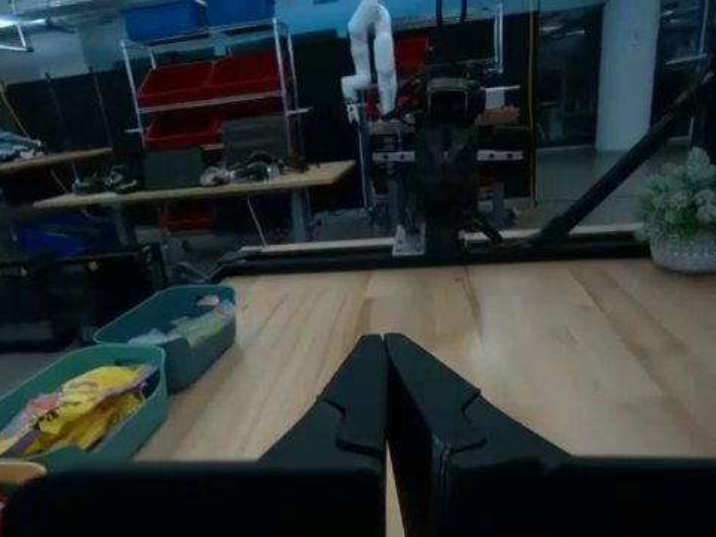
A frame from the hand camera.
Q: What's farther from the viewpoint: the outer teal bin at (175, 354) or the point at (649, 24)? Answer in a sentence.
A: Of the outer teal bin at (175, 354) and the point at (649, 24), the camera is farther from the point at (649, 24).
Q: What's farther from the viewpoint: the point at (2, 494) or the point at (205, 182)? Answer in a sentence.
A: Of the point at (2, 494) and the point at (205, 182), the camera is farther from the point at (205, 182).
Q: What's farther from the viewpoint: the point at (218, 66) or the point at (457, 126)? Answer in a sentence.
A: Of the point at (218, 66) and the point at (457, 126), the camera is farther from the point at (218, 66).
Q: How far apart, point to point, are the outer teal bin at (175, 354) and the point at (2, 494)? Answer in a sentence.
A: The estimated distance from the point at (2, 494) to the outer teal bin at (175, 354) is 0.18 meters.
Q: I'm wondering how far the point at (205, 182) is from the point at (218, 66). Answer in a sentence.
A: The Euclidean distance from the point at (218, 66) to the point at (205, 182) measures 1.34 meters.
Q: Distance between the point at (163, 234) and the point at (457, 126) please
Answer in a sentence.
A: A string stretched from the point at (163, 234) to the point at (457, 126) would measure 3.41 meters.
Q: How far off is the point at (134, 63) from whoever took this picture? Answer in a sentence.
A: From where the picture was taken, the point at (134, 63) is about 3.59 meters away.
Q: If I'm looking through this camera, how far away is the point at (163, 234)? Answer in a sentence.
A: Seen from the camera, the point at (163, 234) lies at a depth of 3.58 meters.
